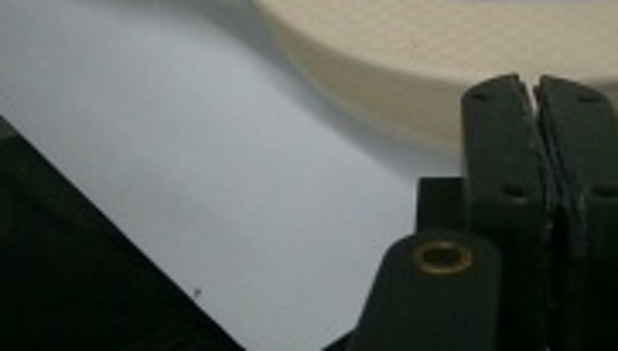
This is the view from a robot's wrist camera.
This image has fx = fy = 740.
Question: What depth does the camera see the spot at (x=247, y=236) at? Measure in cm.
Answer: 15.7

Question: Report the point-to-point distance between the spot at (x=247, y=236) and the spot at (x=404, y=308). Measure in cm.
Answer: 9.7

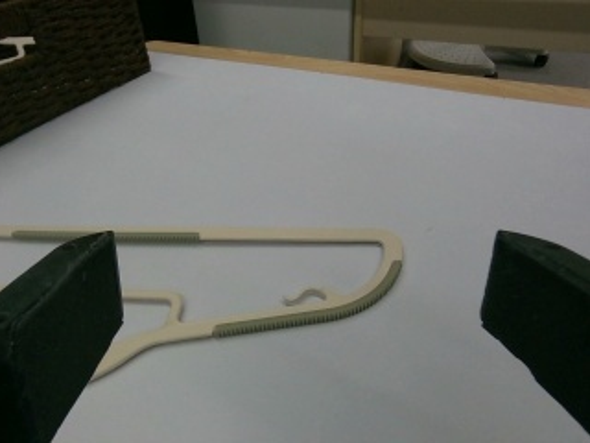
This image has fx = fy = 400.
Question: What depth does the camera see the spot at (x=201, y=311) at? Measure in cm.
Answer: 23.1

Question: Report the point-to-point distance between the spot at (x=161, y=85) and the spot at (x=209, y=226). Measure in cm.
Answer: 29.2

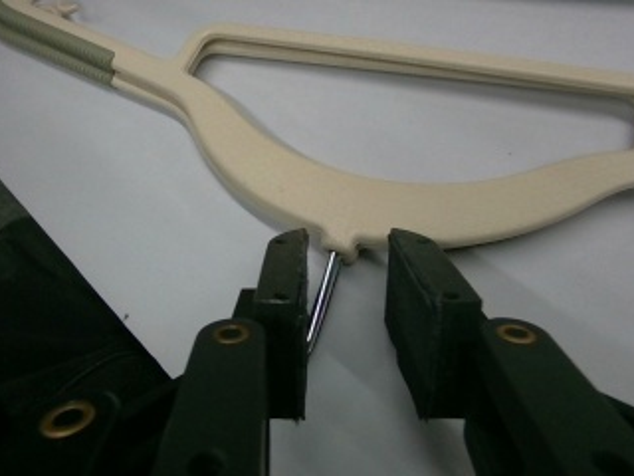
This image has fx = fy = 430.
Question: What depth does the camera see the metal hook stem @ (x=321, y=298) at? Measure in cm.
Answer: 11.0

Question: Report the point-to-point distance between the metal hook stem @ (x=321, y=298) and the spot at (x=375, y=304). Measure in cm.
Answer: 1.4

